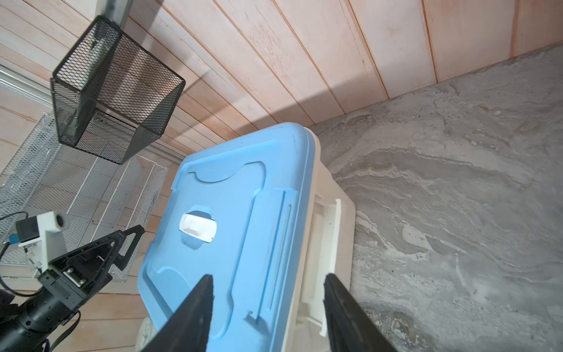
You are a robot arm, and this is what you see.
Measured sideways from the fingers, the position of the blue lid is 0.028 metres left.
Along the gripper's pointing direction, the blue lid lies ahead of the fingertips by 0.140 metres.
